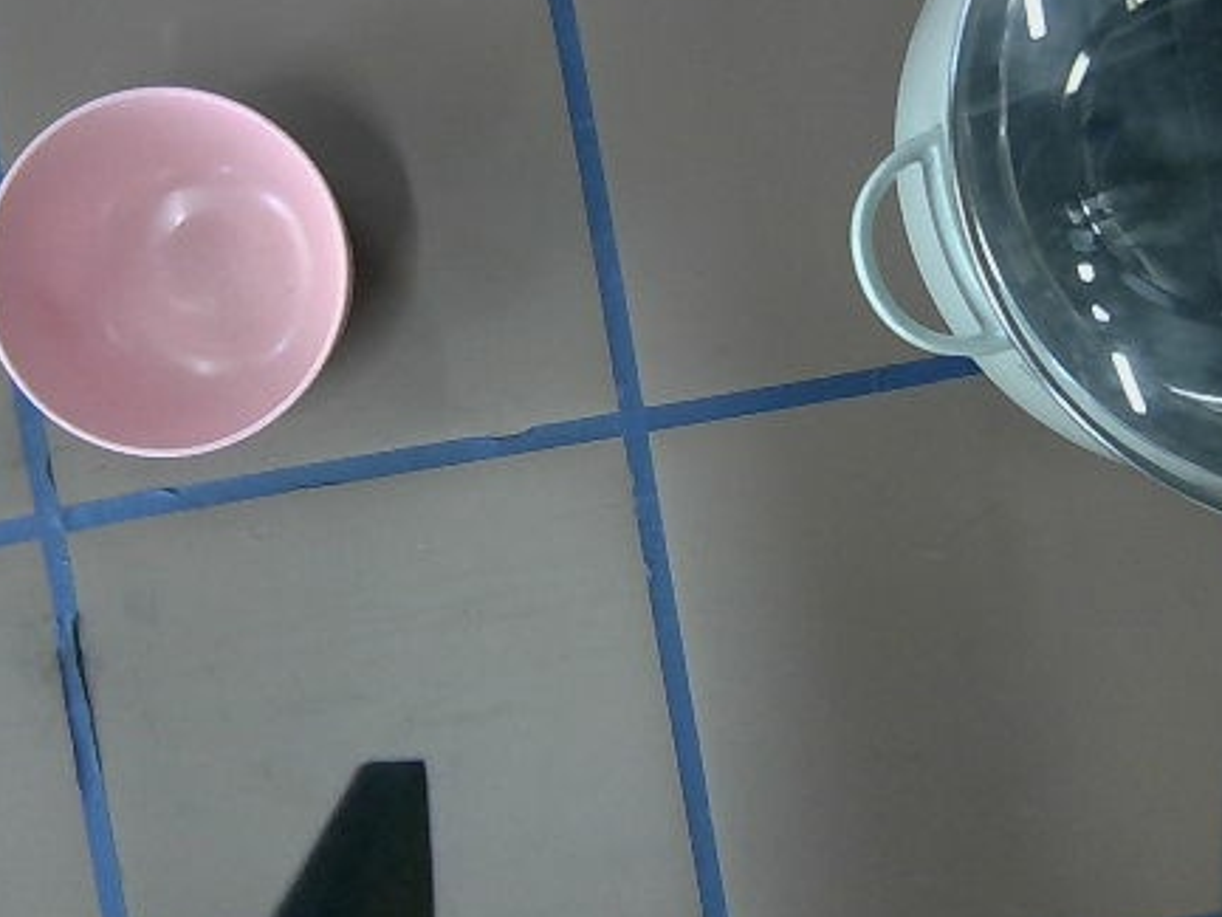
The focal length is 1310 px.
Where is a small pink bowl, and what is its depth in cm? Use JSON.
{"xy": [162, 260], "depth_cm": 52.0}
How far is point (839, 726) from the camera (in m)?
0.526
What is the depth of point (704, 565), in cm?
52.7
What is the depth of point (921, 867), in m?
0.526
